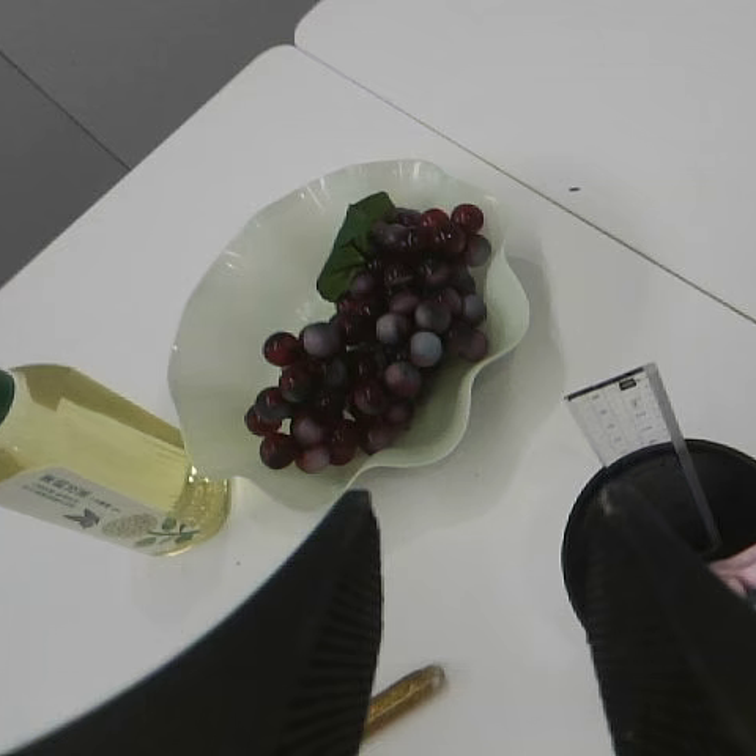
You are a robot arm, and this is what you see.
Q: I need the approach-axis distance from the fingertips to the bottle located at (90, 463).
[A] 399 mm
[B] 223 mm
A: B
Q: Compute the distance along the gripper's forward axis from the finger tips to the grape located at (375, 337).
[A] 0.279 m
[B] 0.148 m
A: A
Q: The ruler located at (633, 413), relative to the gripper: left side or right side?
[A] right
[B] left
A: A
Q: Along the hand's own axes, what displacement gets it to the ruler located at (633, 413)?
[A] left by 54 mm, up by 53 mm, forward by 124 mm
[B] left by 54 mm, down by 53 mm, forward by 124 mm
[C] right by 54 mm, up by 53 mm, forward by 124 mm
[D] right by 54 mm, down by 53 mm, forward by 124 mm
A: D
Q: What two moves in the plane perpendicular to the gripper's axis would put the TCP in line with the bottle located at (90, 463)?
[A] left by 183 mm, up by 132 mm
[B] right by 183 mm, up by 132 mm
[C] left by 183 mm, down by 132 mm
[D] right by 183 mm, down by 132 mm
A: C
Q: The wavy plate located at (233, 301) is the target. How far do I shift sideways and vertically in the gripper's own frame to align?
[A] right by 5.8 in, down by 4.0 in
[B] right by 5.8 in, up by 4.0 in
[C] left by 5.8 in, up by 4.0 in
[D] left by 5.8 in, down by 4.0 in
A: D
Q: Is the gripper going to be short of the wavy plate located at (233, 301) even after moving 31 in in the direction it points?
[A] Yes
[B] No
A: B
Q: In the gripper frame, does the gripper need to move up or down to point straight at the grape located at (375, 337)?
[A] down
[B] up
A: A
